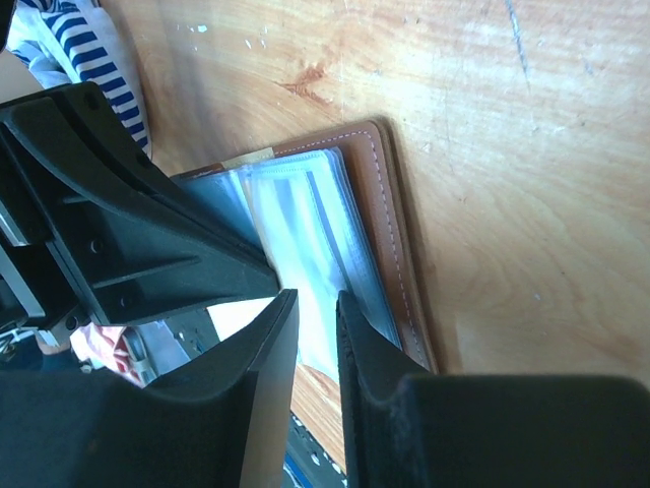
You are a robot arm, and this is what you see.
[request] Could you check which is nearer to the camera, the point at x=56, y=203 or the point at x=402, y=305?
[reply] point at x=402, y=305
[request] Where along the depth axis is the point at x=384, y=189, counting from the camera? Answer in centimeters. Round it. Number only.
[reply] 12
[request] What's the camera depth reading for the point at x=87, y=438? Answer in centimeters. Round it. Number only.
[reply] 3
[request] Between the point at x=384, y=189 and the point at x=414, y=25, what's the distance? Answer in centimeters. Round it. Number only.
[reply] 4
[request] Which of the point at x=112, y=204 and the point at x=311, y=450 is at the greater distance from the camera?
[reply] point at x=311, y=450
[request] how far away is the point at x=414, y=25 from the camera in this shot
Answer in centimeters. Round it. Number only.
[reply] 10
